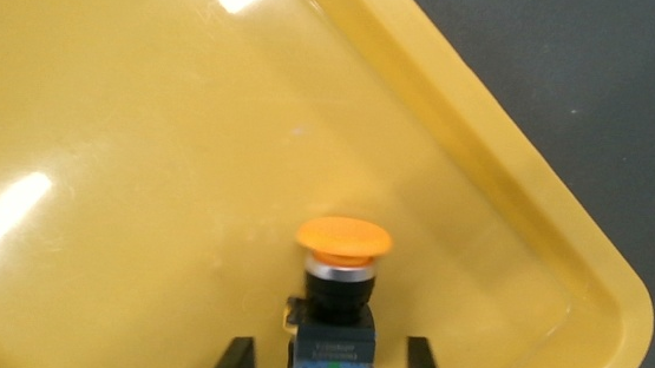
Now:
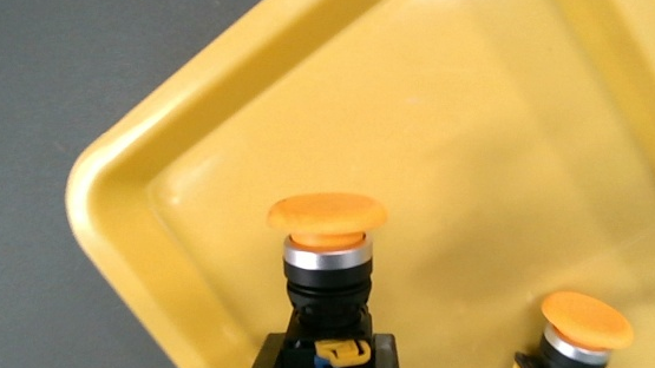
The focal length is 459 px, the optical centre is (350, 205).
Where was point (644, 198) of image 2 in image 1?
[377, 98]
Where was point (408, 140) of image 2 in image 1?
[107, 74]
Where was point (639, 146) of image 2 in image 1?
[356, 43]
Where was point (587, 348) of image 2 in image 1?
[337, 265]
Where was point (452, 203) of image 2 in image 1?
[176, 139]
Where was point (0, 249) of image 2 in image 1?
out of view
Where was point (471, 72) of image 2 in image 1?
out of view
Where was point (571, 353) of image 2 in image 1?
[324, 275]
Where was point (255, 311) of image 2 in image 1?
out of view
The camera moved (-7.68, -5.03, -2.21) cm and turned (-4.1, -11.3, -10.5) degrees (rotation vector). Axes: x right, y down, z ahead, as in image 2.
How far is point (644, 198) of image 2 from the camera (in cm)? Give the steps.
Match in image 1: (377, 98)
Lens distortion: small
Corrected for the turn = (377, 98) rotated by (4.1, 11.3, 10.5) degrees = (495, 74)
Shift in x = 495 − 644 = -149 px
Pixels from centre = 495 − 350 = 145 px
Depth = (focal length × move right − pixels from centre × move ahead) ÷ shift = (459 × (-7.68) − 145 × (-2.21)) ÷ (-149) = (-3525.12 − (-320.45)) ÷ (-149) = -3204.67 ÷ (-149) = 21.5 cm
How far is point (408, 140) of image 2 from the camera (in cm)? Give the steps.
Match in image 1: (107, 74)
Lens distortion: small
Corrected for the turn = (107, 74) rotated by (4.1, 11.3, 10.5) degrees = (237, 17)
Shift in x = 237 − 408 = -171 px
Pixels from centre = 237 − 350 = -113 px
Depth = (focal length × move right − pixels from centre × move ahead) ÷ shift = (459 × (-7.68) − (-113) × (-2.21)) ÷ (-171) = (-3525.12 − 249.73) ÷ (-171) = -3774.85 ÷ (-171) = 22.1 cm
